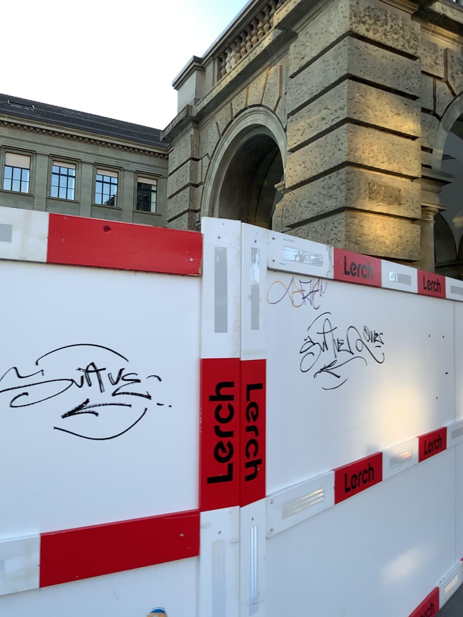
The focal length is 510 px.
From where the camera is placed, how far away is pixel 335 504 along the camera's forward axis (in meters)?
2.26

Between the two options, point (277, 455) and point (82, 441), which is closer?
point (82, 441)

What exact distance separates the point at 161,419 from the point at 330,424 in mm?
909

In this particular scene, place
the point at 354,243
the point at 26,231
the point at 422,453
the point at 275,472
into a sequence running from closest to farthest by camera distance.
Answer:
the point at 26,231
the point at 275,472
the point at 354,243
the point at 422,453

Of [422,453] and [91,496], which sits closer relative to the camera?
[91,496]

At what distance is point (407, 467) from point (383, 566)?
55 centimetres

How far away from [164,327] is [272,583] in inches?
42.0

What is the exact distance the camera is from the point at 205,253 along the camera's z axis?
180cm

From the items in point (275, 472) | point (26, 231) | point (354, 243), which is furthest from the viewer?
point (354, 243)

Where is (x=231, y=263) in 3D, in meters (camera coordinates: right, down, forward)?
(0.00, -0.14, 1.79)

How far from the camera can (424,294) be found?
3.03 meters

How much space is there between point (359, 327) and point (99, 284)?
1.39m

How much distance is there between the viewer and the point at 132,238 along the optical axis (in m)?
1.63

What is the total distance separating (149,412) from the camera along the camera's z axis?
5.47ft

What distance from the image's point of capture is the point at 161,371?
5.55ft

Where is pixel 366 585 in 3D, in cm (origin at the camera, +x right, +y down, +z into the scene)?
(66, 138, 248)

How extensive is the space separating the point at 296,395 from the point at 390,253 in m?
1.10

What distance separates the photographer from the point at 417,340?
9.97 feet

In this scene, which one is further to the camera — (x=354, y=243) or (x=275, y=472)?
(x=354, y=243)

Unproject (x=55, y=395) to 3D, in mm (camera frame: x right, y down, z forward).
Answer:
(-521, 278, 1524)

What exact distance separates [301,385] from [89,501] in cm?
95

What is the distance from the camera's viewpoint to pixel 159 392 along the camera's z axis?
5.53ft

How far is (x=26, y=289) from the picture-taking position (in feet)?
4.92
